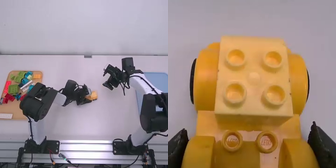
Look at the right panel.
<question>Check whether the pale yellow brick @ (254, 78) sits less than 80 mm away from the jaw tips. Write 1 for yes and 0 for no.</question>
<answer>1</answer>
